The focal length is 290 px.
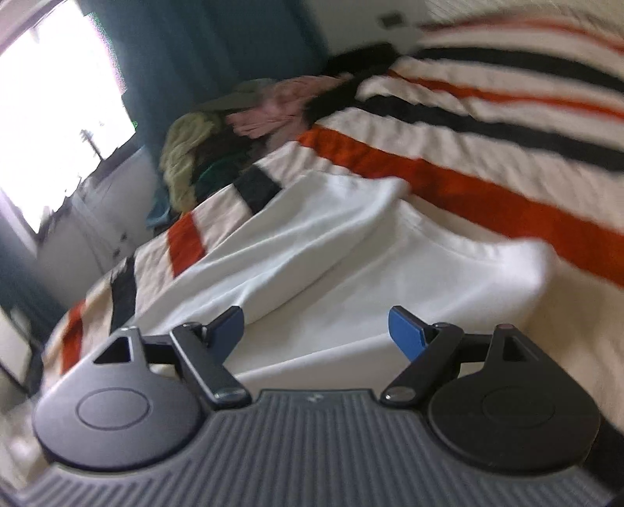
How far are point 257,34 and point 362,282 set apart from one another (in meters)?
1.82

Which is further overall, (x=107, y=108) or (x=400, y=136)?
(x=107, y=108)

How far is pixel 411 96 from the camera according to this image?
0.64 meters

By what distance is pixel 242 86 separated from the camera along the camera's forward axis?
1.40 metres

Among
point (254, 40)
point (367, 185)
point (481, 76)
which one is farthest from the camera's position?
point (254, 40)

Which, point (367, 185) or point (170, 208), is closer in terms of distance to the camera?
point (367, 185)

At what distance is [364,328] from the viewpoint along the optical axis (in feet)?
0.91

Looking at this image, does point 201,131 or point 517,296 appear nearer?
point 517,296

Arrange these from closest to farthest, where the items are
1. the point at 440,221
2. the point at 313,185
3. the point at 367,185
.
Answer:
the point at 440,221
the point at 367,185
the point at 313,185

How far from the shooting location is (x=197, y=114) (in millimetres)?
1336

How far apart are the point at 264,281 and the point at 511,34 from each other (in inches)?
37.71

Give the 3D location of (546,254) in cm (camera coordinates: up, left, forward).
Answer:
(-0.8, -18.7, 18.6)

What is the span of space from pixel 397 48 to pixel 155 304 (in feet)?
5.34

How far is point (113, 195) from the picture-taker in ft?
4.60

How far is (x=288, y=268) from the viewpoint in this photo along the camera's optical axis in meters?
0.35

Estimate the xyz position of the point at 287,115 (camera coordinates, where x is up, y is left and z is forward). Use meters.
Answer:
(0.576, 0.137, 1.220)

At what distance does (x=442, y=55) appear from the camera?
0.73 meters

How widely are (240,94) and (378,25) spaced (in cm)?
86.8

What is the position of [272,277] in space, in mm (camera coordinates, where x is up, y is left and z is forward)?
(-40, 54, 343)

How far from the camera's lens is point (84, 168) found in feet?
4.43

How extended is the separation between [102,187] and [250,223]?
145.8 centimetres

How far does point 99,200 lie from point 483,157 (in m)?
1.83

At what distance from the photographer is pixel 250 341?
12.55 inches
